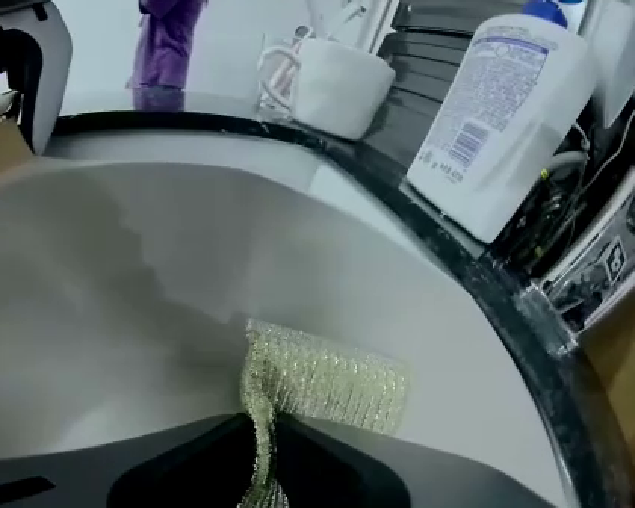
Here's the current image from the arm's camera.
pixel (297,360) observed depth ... 10.6 cm
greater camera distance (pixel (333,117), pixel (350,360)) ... pixel (333,117)
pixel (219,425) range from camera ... 7.2 cm
